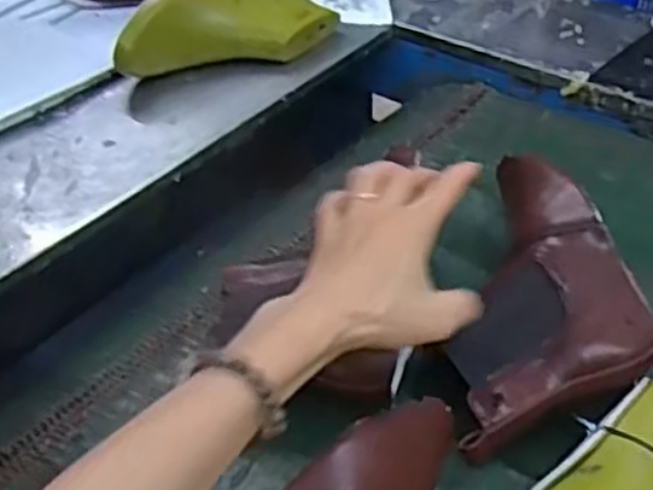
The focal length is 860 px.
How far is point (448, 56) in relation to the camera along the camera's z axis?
1.00 meters

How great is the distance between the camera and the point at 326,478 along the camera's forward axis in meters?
0.48

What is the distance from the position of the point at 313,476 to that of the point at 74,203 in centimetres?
41.5

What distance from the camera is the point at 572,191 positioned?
647 millimetres

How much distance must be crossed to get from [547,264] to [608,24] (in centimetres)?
52.2

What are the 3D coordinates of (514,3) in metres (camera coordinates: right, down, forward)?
(0.240, -0.308, 1.087)

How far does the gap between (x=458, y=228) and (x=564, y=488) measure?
328mm

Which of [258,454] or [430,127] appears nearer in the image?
[258,454]

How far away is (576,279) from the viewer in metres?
0.60

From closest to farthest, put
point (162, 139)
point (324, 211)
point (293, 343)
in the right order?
point (293, 343) < point (324, 211) < point (162, 139)

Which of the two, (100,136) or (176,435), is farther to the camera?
(100,136)

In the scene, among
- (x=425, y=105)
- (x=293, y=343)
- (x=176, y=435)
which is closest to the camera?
(x=176, y=435)

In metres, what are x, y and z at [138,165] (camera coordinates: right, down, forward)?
(-0.184, -0.077, 0.834)

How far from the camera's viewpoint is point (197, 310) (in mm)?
717

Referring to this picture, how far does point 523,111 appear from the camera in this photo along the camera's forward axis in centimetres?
92.4

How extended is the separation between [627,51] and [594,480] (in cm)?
59.7

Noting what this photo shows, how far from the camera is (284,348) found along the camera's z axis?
0.43 meters

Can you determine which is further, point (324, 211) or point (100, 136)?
point (100, 136)

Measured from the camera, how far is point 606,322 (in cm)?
58.9

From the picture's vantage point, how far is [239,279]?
2.157 ft

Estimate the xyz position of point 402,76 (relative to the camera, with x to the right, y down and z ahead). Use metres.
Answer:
(0.092, -0.203, 1.031)

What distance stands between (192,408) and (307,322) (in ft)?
0.26

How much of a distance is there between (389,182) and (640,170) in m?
0.39
